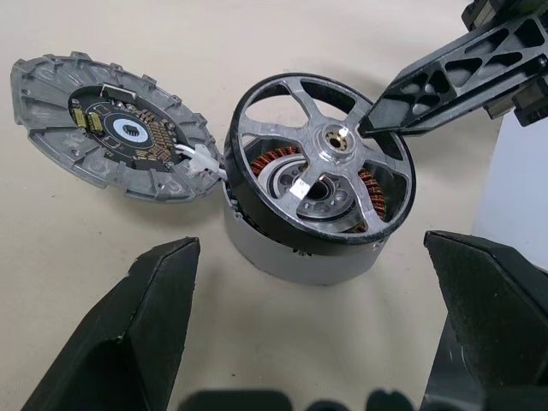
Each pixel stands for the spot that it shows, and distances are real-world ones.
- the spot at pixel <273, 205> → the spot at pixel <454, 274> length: 6 cm
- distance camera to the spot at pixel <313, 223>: 13 cm
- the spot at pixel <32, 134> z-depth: 10 cm
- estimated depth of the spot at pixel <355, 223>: 13 cm
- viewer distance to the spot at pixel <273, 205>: 11 cm
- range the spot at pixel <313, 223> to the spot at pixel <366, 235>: 2 cm
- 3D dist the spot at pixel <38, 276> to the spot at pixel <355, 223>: 12 cm
